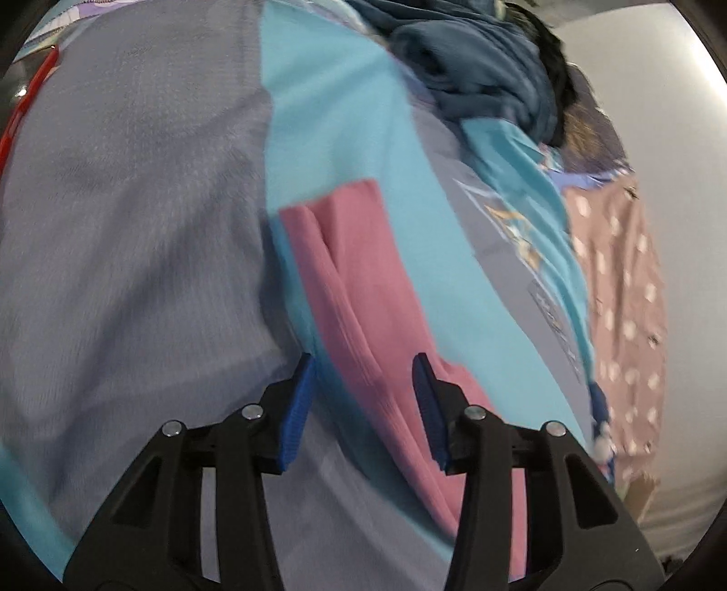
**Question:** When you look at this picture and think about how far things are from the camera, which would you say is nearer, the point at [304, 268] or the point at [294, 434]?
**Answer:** The point at [294, 434]

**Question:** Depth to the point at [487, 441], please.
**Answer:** 6.2 cm

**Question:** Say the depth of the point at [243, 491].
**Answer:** 4.6 cm

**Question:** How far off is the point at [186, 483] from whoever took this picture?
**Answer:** 4.8 cm

